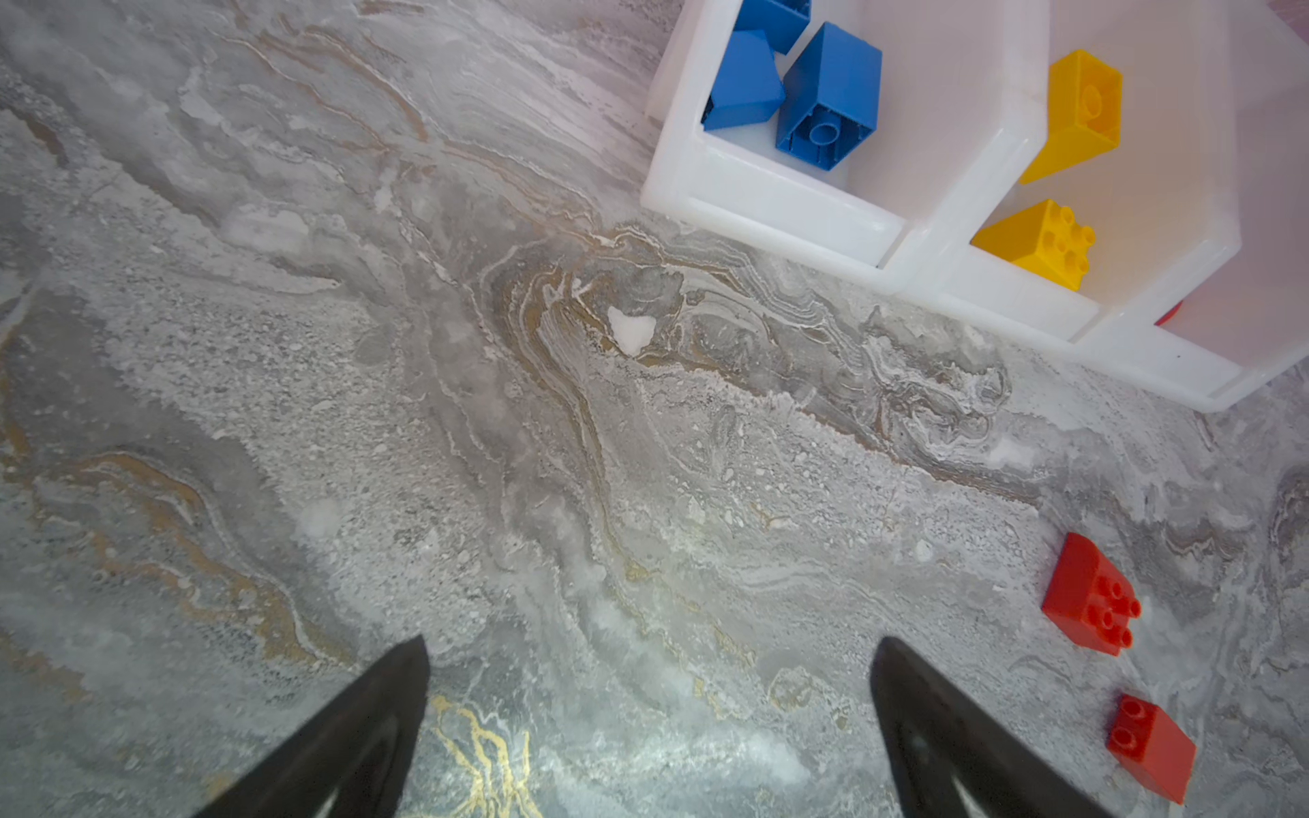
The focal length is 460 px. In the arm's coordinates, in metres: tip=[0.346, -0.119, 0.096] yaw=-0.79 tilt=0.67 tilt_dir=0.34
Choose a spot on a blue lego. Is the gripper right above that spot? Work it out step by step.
Blue lego: at (834, 78)
Spot straight below the gripper: (572, 575)
Gap right in the picture: about 0.103 m
Gap up in the picture: about 0.191 m
Picture right, in the arm's axes = (cos(yaw), sin(yaw)) = (cos(-0.79), sin(-0.79)) = (0.704, -0.710)
Picture up, in the arm's axes = (-sin(yaw), cos(yaw)) = (0.710, 0.704)
Move = gap right * picture right + gap up * picture up = 0.103 * (0.704, -0.710) + 0.191 * (0.710, 0.704) = (0.208, 0.061) m
Target = tip + move = (0.346, -0.119) + (0.208, 0.061) = (0.554, -0.058) m
Distance to move = sqrt(0.208^2 + 0.061^2) = 0.217 m
Lined up (within 0.02 m)? 0.217 >= 0.02, so no
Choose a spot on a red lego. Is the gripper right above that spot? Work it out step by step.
Red lego: at (1088, 603)
Spot straight below the gripper: (572, 575)
Gap right in the picture: about 0.262 m
Gap up in the picture: about -0.029 m
Picture right, in the arm's axes = (cos(yaw), sin(yaw)) = (cos(-0.79), sin(-0.79)) = (0.704, -0.710)
Picture up, in the arm's axes = (-sin(yaw), cos(yaw)) = (0.710, 0.704)
Move = gap right * picture right + gap up * picture up = 0.262 * (0.704, -0.710) + (-0.029) * (0.710, 0.704) = (0.164, -0.206) m
Target = tip + move = (0.346, -0.119) + (0.164, -0.206) = (0.510, -0.325) m
Distance to move = sqrt(0.164^2 + (-0.206)^2) = 0.263 m
Lined up (within 0.02 m)? 0.263 >= 0.02, so no
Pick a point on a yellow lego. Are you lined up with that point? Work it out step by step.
Yellow lego: at (1084, 80)
Spot straight below the gripper: (572, 575)
Gap right in the picture: about 0.206 m
Gap up in the picture: about 0.190 m
Picture right, in the arm's axes = (cos(yaw), sin(yaw)) = (cos(-0.79), sin(-0.79)) = (0.704, -0.710)
Picture up, in the arm's axes = (-sin(yaw), cos(yaw)) = (0.710, 0.704)
Move = gap right * picture right + gap up * picture up = 0.206 * (0.704, -0.710) + 0.190 * (0.710, 0.704) = (0.280, -0.012) m
Target = tip + move = (0.346, -0.119) + (0.280, -0.012) = (0.626, -0.131) m
Distance to move = sqrt(0.280^2 + (-0.012)^2) = 0.280 m
Lined up (within 0.02 m)? 0.280 >= 0.02, so no
